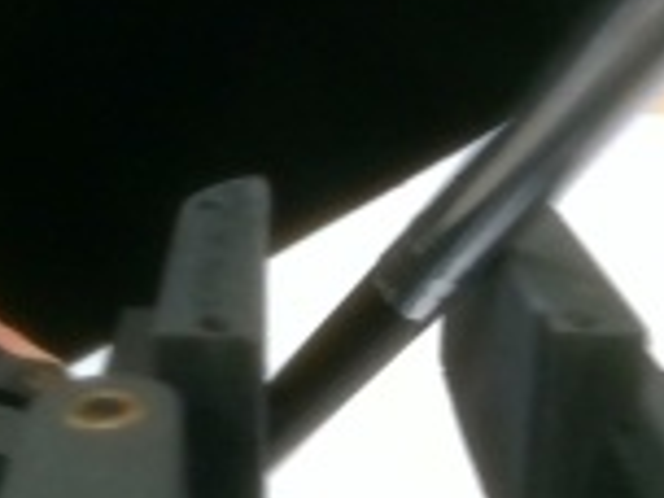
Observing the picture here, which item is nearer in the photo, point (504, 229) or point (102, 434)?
point (102, 434)

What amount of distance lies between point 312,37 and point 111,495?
1.248m

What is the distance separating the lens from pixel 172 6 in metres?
1.194

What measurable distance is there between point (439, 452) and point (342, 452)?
38 millimetres

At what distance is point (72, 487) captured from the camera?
0.064 meters

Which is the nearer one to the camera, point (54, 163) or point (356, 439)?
point (356, 439)

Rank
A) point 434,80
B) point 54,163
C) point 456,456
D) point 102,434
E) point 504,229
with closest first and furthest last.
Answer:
point 102,434
point 504,229
point 456,456
point 54,163
point 434,80

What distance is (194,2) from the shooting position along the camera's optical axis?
3.946 feet

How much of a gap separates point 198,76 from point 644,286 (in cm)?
91.6

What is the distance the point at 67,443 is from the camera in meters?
0.069

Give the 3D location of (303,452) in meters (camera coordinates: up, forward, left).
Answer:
(-0.077, 0.366, 0.011)

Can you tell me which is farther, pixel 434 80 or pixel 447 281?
pixel 434 80

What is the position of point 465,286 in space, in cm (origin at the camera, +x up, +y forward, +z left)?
(-0.4, 9.7, -1.3)

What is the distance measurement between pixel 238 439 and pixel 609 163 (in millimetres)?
456

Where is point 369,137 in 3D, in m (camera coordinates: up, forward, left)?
(0.158, 1.338, -0.050)

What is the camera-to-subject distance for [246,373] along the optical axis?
3.16 inches

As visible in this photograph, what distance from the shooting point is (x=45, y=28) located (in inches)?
45.03

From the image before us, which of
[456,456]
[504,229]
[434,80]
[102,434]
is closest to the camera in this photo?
[102,434]

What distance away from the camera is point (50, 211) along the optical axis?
120.0 centimetres

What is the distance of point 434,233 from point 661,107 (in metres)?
0.537

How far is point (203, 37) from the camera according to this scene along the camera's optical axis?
1.216 m

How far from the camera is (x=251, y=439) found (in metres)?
0.082
